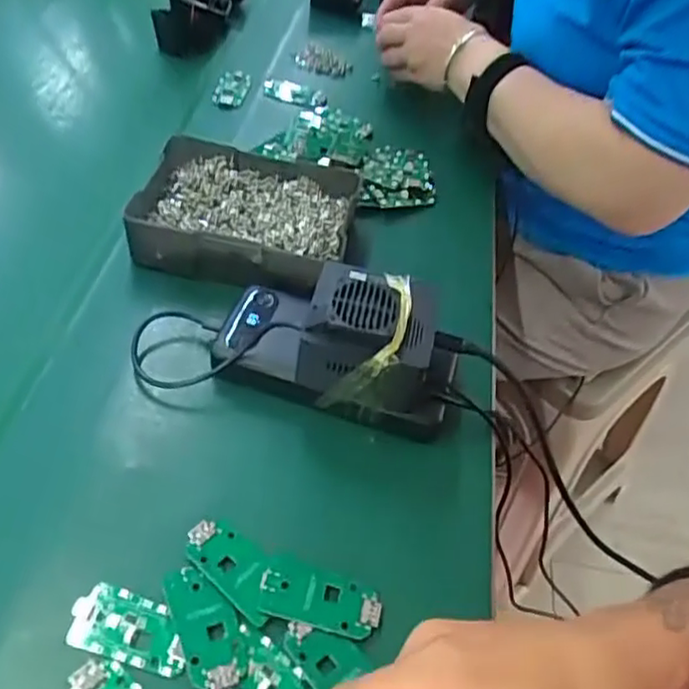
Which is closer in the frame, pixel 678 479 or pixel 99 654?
pixel 99 654

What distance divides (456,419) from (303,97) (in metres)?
0.42

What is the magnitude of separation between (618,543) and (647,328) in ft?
1.97

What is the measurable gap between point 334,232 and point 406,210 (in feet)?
0.34

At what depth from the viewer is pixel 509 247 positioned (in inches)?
27.36

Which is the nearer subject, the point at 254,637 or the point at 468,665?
the point at 468,665

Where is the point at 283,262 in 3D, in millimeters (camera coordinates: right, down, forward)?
(-44, -59, 471)

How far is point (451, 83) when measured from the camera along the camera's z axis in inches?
24.70

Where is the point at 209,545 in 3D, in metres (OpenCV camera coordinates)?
(-0.073, 0.109, 0.357)

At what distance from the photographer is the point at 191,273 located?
0.50m

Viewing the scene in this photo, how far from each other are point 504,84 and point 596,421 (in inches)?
17.12

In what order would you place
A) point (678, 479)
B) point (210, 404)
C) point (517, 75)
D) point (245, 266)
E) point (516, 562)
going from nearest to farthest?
point (210, 404) < point (245, 266) < point (517, 75) < point (516, 562) < point (678, 479)

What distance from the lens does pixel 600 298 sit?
68.3 centimetres

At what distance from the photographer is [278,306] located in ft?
1.48

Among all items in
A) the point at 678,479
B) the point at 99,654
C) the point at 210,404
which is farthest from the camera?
the point at 678,479

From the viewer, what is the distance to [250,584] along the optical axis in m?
0.35

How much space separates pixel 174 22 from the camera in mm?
803

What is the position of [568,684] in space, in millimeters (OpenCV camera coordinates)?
(79, 120, 232)

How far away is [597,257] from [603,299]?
1.73 inches

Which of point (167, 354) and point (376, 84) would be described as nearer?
point (167, 354)

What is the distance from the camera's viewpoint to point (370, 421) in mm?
421

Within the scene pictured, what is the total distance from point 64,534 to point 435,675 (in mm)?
312

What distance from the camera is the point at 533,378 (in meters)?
0.78
